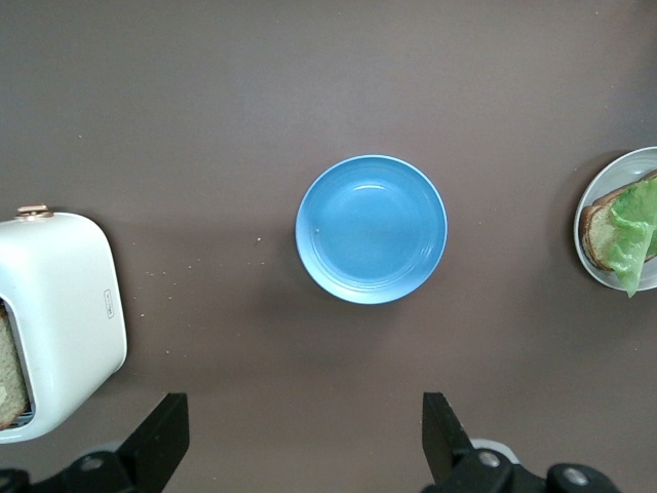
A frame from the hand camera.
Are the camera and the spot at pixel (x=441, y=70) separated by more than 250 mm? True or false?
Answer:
true
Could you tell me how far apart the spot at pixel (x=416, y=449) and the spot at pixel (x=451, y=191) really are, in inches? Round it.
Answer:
Straight line: 16 in.
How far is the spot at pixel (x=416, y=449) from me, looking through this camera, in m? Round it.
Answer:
0.63 m, roughly.
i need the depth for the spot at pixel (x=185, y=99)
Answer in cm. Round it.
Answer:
Its depth is about 49 cm.
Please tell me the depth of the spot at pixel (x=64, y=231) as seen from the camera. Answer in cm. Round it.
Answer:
The camera is 45 cm from the spot at pixel (x=64, y=231).
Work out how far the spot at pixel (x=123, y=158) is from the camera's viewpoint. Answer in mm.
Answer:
About 508 mm.
